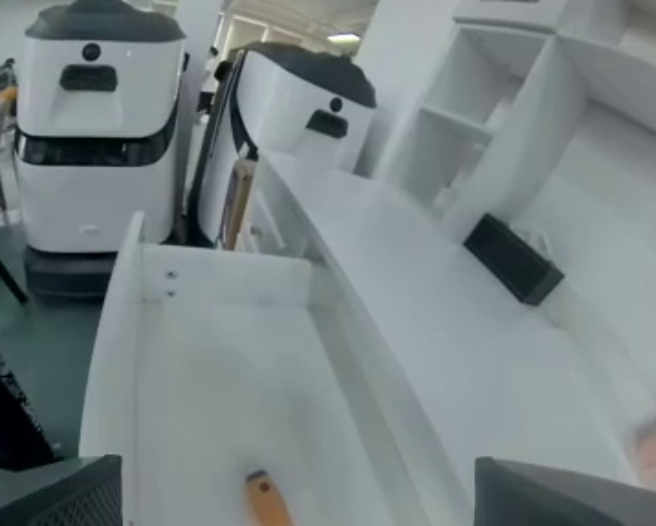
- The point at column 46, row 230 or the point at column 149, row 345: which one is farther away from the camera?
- The point at column 46, row 230
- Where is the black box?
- The black box is on the white counter, near the shelves.
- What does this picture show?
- A tilted view of an open white drawer with an orange-handled object inside, next to a white counter holding a black box, with two large white and dark grey machines in the background.
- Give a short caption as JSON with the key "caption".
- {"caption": "An open white drawer beside a white countertop, with two white machines behind"}
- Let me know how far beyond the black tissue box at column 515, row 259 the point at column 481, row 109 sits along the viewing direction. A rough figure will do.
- About 22 centimetres
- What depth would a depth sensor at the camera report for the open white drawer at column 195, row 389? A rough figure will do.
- About 26 centimetres
